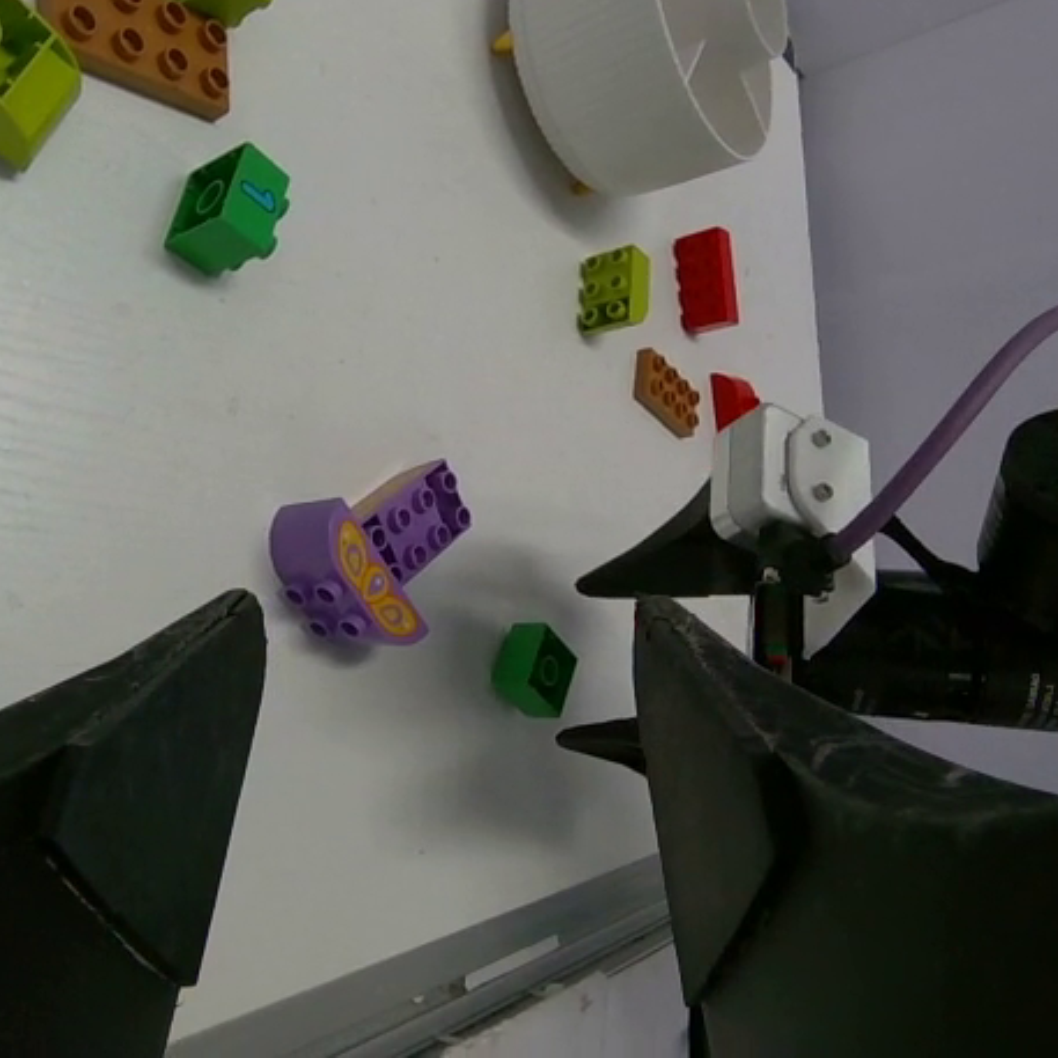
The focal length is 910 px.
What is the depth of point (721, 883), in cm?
9.2
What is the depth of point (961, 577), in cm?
32.8
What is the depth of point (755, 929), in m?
0.08
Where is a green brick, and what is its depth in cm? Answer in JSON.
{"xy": [616, 276], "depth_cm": 49.5}
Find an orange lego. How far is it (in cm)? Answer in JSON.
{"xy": [133, 38], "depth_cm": 28.6}
